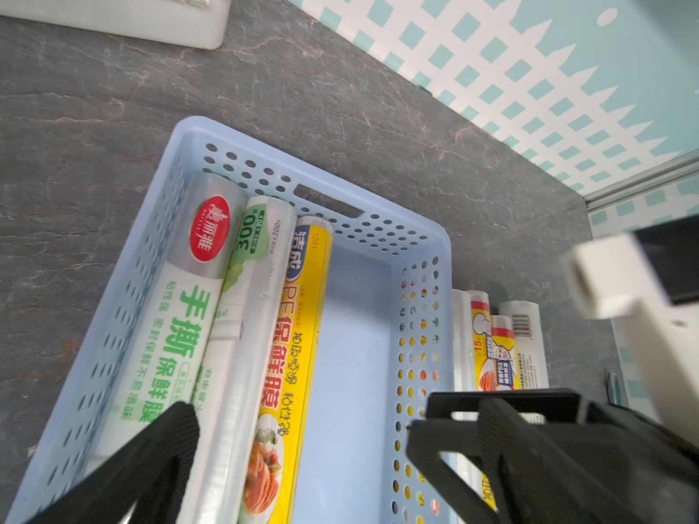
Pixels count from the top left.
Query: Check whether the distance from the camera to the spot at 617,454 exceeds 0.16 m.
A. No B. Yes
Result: A. No
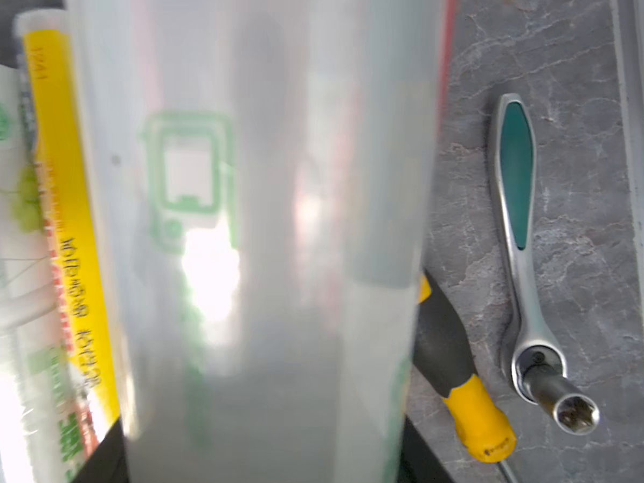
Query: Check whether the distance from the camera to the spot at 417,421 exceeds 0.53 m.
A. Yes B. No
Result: B. No
